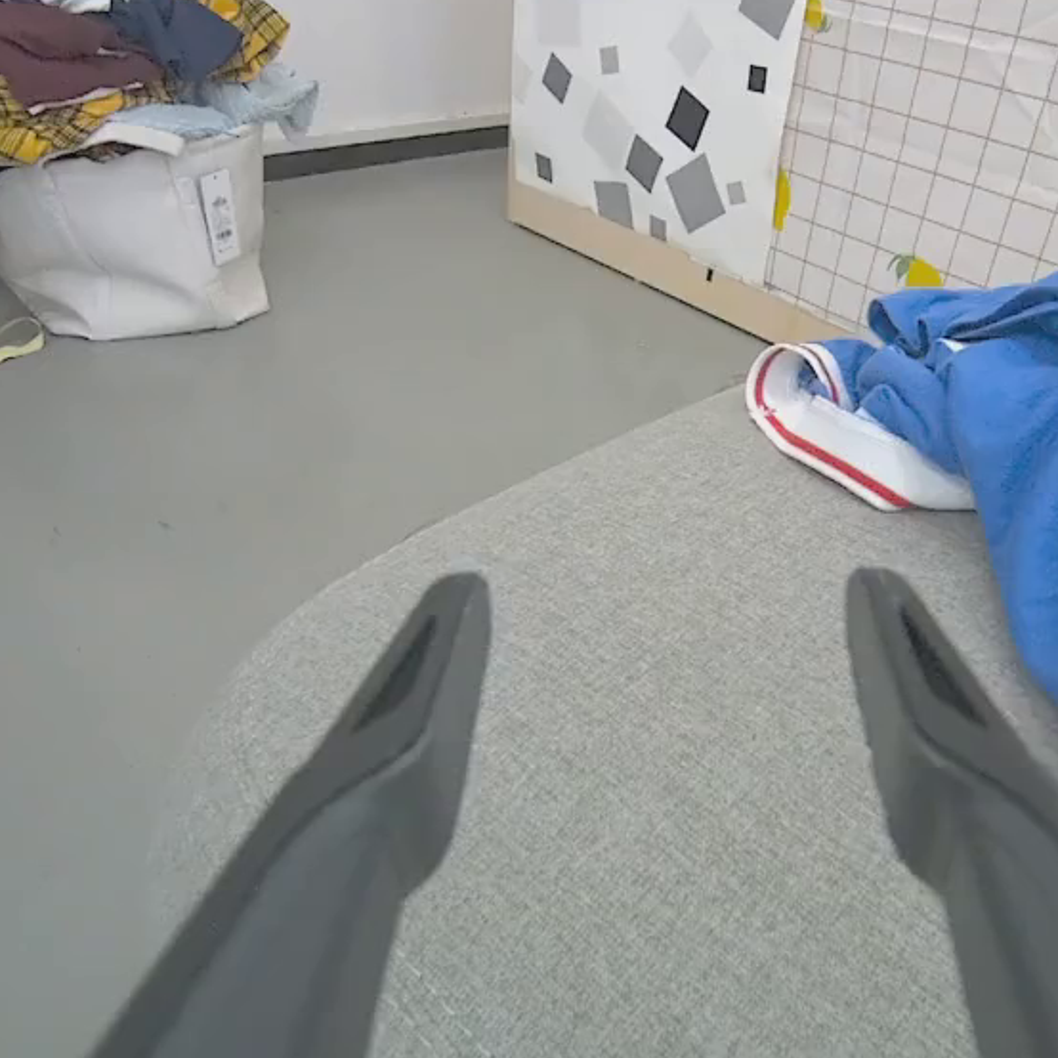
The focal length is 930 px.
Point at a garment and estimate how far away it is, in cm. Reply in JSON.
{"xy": [62, 56], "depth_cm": 98.2}
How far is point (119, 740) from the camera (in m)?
0.740
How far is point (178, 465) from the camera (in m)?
1.032
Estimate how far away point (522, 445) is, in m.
1.099
